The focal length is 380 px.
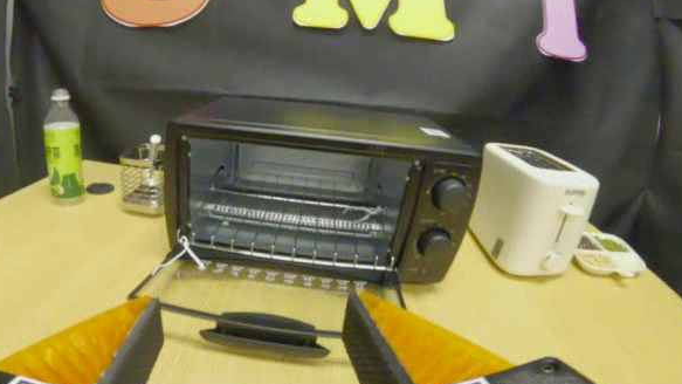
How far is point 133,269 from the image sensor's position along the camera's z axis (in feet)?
1.263

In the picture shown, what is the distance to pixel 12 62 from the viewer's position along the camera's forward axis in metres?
0.594

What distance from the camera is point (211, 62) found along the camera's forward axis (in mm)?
692

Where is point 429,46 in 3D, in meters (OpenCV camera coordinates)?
(0.205, -0.345, 0.735)

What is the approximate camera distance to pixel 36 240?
381 mm

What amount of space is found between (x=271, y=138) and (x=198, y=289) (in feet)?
0.669

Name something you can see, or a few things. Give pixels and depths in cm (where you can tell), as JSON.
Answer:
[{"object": "small white dish", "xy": [610, 254]}, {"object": "white slot toaster", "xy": [534, 207], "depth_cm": 44.6}, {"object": "green label", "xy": [63, 146], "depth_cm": 45.2}, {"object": "wire rack", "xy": [294, 225]}, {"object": "black toaster oven", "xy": [324, 191], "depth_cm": 60.1}, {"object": "small wire basket", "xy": [143, 178]}]

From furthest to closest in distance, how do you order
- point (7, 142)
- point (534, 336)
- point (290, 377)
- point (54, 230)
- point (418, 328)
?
point (7, 142) > point (54, 230) > point (534, 336) > point (290, 377) > point (418, 328)

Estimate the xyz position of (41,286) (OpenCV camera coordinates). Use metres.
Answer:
(-0.315, 0.133, 0.302)

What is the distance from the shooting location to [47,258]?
0.353 metres

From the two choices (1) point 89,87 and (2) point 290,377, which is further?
(1) point 89,87

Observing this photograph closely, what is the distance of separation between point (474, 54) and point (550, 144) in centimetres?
32.3

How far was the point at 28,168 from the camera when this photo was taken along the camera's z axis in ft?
2.354

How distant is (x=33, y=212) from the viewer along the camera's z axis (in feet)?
1.463

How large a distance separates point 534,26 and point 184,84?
2.692ft

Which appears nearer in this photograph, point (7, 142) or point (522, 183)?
point (522, 183)

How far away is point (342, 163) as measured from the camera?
60.4 cm

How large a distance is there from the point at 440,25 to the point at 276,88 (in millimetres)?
396
